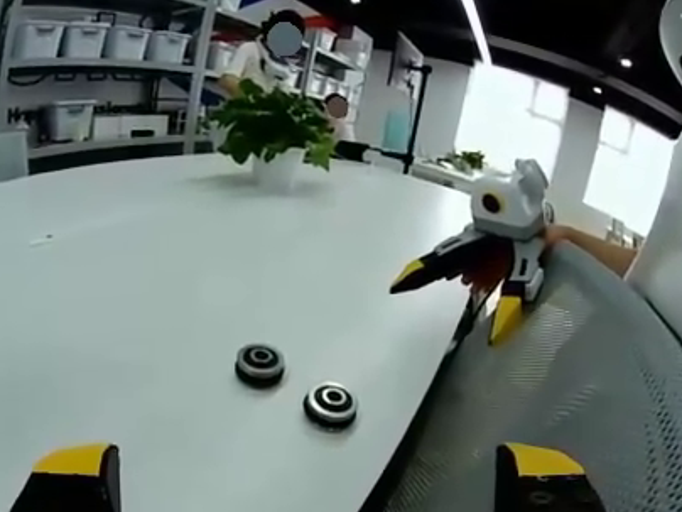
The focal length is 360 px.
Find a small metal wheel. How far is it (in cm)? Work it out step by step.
Position in the image: (259, 364)
Endpoints: (235, 365), (284, 365)
Apparent size = 284 - 235 = 49 px
Physical size ≈ 4.3 cm
Distance from the camera = focal length · physical size / apparent size = 360 · 4.3 / 49 = 31.6 cm
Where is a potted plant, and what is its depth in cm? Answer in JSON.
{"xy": [279, 127], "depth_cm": 87.6}
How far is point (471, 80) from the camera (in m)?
4.572
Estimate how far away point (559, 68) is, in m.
3.650
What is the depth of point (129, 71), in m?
2.015
